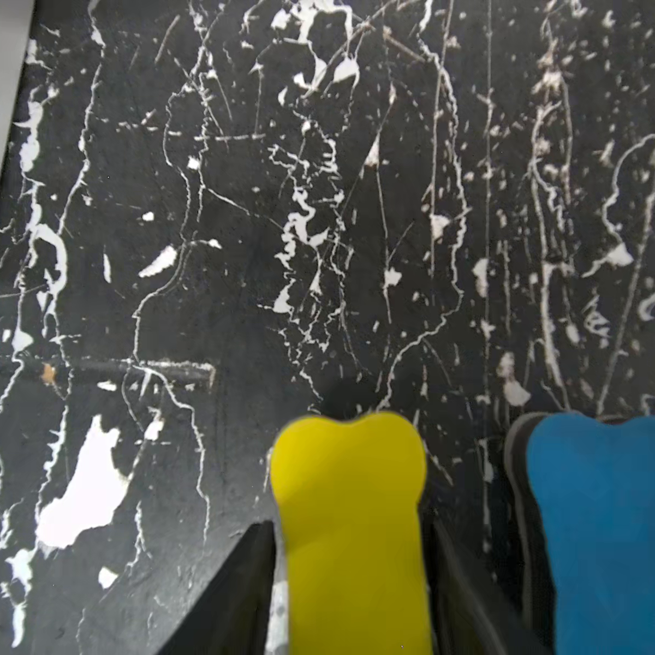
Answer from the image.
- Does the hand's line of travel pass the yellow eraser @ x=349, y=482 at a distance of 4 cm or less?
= yes
